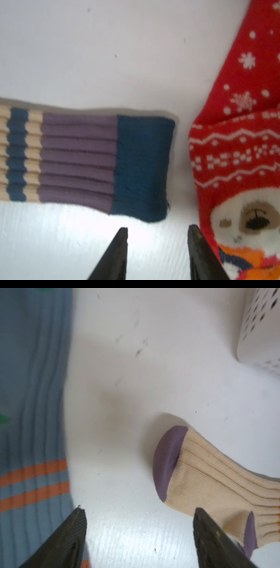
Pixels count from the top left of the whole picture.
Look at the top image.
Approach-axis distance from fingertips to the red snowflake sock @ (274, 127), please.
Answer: 4.9 cm.
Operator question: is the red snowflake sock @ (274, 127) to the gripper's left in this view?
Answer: No.
